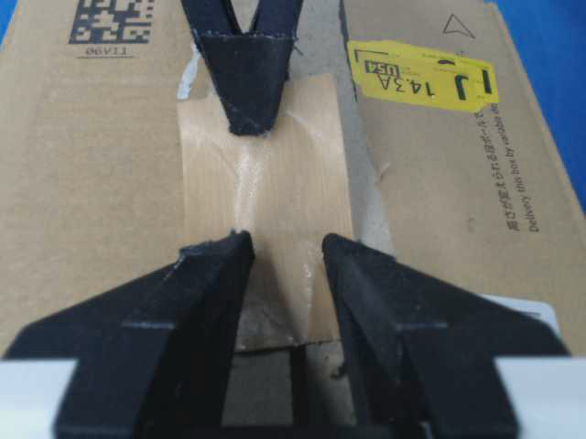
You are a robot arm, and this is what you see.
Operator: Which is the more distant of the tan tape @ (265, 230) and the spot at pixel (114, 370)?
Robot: tan tape @ (265, 230)
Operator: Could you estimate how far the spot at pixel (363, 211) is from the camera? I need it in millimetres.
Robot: 192
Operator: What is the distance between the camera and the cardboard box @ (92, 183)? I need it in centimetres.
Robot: 19.0
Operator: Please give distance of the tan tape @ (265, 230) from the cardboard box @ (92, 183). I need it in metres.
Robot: 0.059
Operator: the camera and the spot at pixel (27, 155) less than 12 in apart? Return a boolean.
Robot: True
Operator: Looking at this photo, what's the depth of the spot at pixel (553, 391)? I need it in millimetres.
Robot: 80
